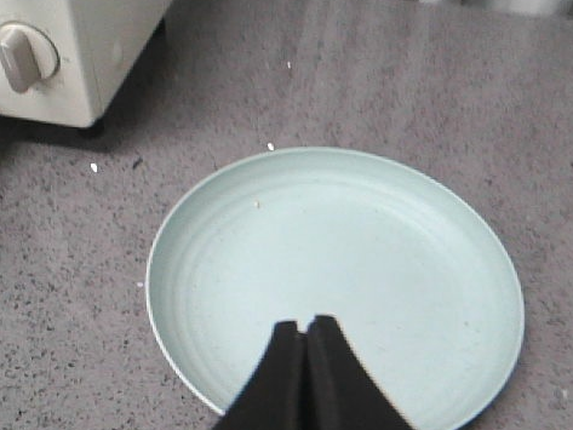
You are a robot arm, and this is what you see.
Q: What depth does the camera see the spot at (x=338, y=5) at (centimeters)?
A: Close to 58.9 centimeters.
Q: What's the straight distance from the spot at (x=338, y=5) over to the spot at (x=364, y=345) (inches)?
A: ~15.4 inches
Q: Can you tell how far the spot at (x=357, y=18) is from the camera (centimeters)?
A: Approximately 57.3 centimeters.
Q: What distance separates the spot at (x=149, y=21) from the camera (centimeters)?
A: The spot at (x=149, y=21) sits about 44.9 centimeters away.
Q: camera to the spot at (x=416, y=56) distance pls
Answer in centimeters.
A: I'd say 53.2 centimeters.
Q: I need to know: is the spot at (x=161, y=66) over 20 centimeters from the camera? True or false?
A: True
